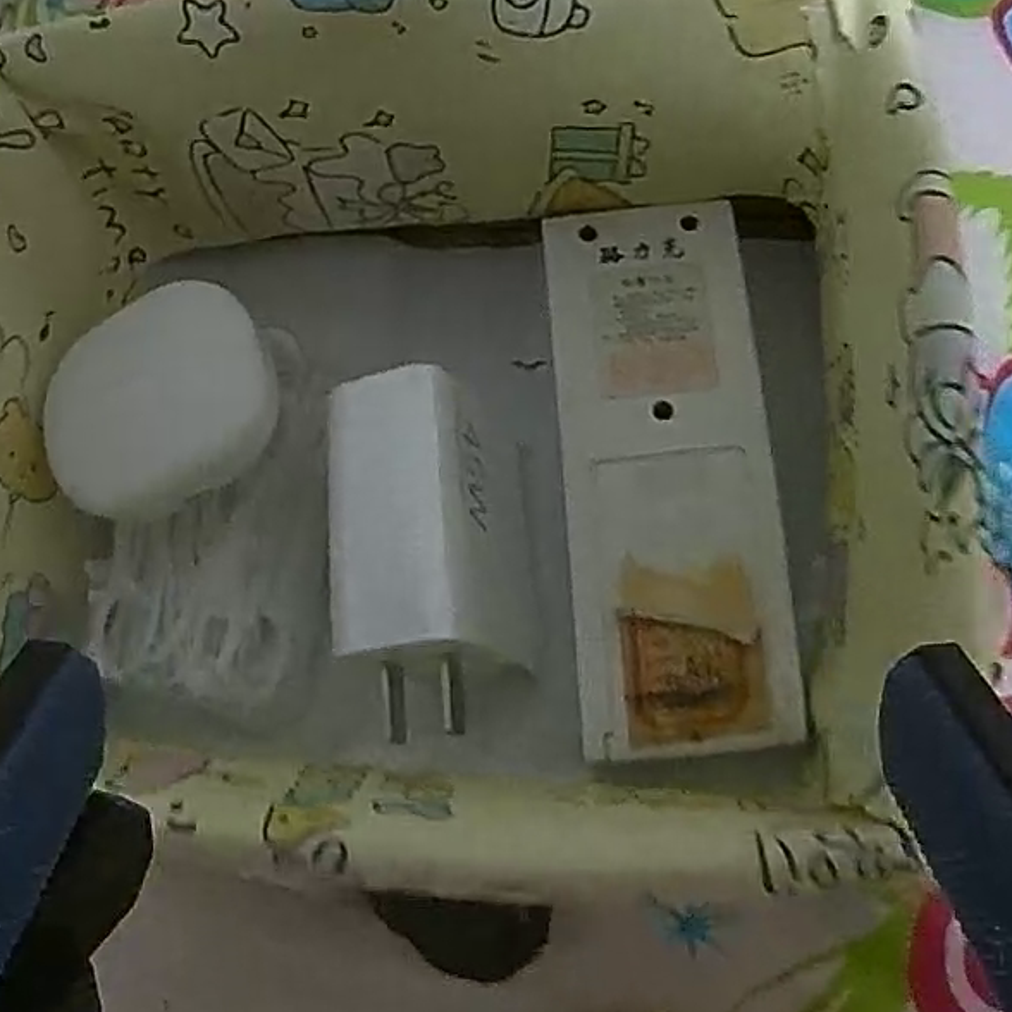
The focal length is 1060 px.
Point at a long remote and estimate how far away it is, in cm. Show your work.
Location: (672, 499)
Edge pixels: (563, 493), (777, 473)
Span in the image = √((777 - 563)² + (493 - 473)²) = 215 px
Physical span ≈ 4.3 cm
Depth = focal length × physical span / span in the image = 1060 × 4.3 / 215 = 21.2 cm
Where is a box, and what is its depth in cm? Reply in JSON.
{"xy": [327, 818], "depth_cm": 13.3}
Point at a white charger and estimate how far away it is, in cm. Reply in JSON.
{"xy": [417, 525], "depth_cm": 19.4}
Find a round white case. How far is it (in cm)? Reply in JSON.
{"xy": [164, 396], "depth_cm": 20.9}
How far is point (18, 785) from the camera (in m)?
0.09
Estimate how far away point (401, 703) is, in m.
0.21
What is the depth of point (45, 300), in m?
0.23
